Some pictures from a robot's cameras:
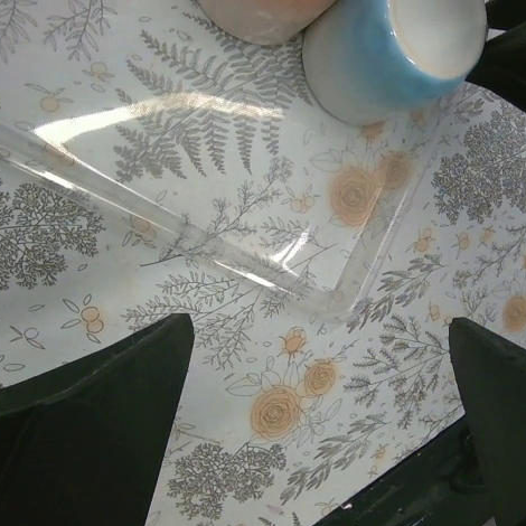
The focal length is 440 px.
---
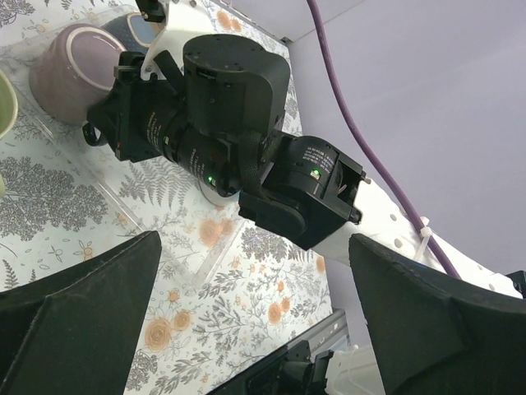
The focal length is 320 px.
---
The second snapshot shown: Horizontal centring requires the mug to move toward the right.
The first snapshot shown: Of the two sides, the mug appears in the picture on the right.
